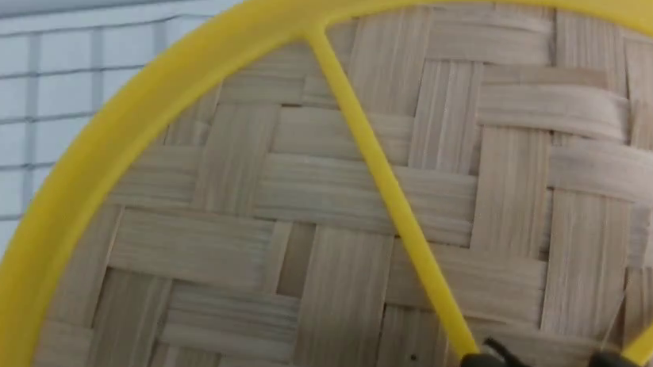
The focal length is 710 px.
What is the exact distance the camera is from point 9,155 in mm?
483

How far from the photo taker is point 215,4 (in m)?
0.54

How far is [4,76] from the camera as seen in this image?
51.4 cm

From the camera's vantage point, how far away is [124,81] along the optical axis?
510 millimetres

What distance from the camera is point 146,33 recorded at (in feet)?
1.74

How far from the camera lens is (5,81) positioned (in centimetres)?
51.2

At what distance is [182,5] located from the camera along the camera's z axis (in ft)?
1.78

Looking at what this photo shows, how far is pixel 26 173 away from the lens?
47.6cm

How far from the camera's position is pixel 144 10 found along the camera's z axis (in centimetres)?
54.1
